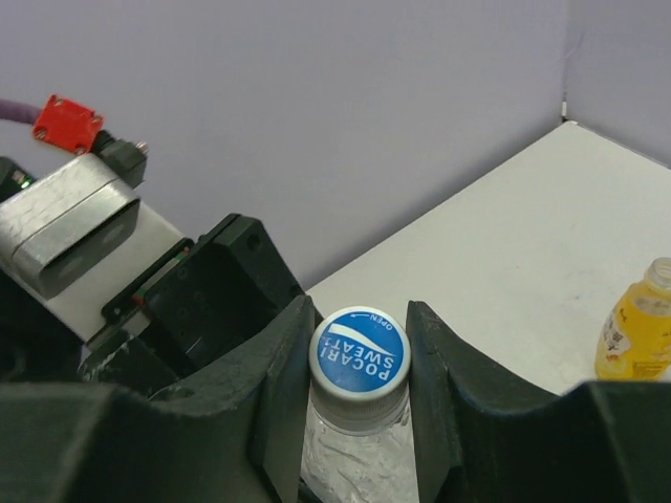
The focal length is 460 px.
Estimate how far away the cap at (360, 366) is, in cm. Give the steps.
True size ~ 3.7 cm
Opposite edges: (360, 306), (360, 435)
Apparent size = 435 - 306 = 129 px
Distance from the camera = focal length * true size / apparent size = 460 * 3.7 / 129 = 13.2 cm
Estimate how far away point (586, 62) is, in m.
0.76
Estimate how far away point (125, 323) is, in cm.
18.4
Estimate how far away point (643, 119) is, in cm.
72.9
